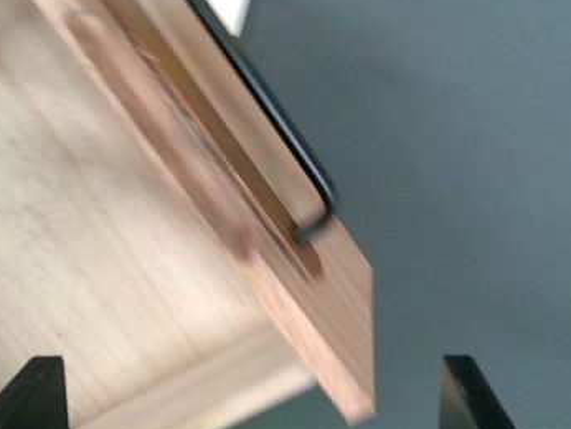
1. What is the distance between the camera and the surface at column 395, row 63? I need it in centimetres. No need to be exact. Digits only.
53
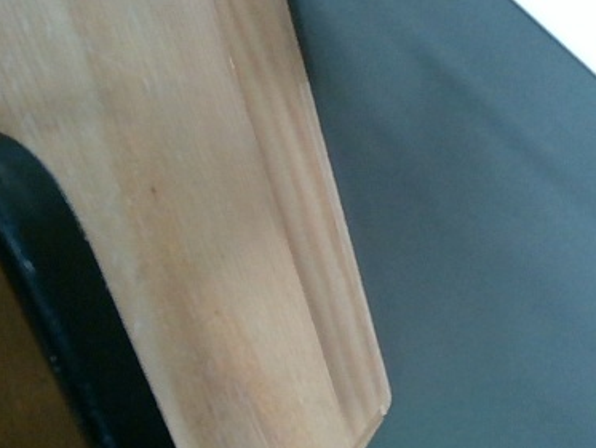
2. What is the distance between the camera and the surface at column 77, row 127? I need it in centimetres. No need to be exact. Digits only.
15
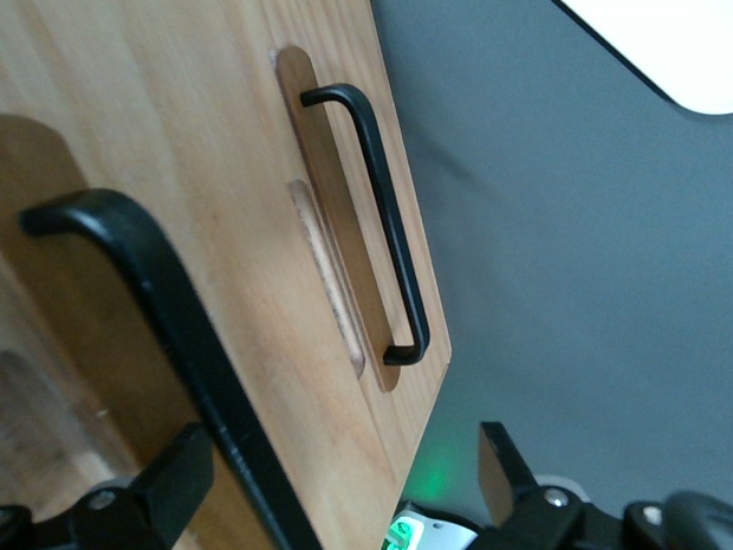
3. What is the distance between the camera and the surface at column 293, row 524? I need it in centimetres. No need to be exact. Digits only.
14
